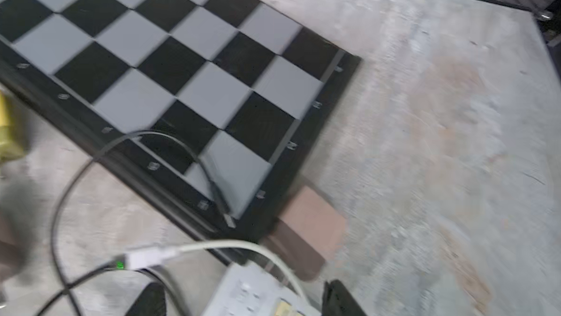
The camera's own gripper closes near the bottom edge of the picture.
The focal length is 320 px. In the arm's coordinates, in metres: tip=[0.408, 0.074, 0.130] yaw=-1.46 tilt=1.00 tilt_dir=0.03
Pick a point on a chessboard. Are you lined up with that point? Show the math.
Chessboard: pixel (113, 32)
Where the gripper would land if lowered straight down: (214, 307)
Error right in the image ≈ -0.088 m
Error up in the image ≈ 0.173 m
Image right, in the arm's axes = (cos(yaw), sin(yaw)) = (cos(-1.46), sin(-1.46)) = (0.111, -0.994)
Image up, in the arm's axes = (-sin(yaw), cos(yaw)) = (0.994, 0.111)
Move = error right · image right + error up · image up = -0.088 · (0.111, -0.994) + 0.173 · (0.994, 0.111) = (0.162, 0.107) m
Goal = tip + move = (0.408, 0.074) + (0.162, 0.107) = (0.570, 0.181) m
Distance to move = √(0.162² + 0.107²) = 0.194 m
Lined up (within 0.02 m)? 0.194 ≥ 0.02, so no
